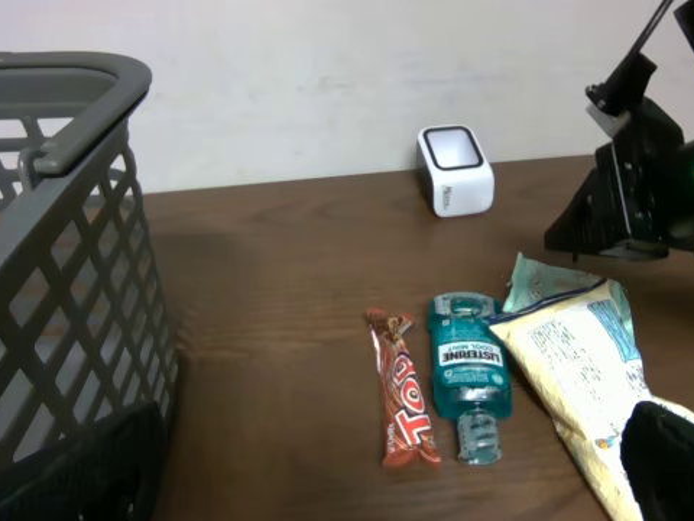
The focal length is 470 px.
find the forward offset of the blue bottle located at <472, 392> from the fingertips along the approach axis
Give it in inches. 9.2 inches
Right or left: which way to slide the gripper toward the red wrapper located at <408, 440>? Right
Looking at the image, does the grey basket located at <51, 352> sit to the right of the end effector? No
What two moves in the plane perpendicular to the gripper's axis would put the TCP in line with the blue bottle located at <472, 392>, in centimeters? 6.8 centimeters right and 20.1 centimeters down
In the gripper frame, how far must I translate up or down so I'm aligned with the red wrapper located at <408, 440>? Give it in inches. 8.6 inches down
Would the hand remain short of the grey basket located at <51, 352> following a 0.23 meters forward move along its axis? No
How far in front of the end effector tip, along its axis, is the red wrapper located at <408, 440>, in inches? 7.9 inches
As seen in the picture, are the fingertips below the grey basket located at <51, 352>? Yes
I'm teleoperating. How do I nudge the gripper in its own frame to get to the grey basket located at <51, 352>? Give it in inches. 6.0 inches left, 2.2 inches down and 3.9 inches forward
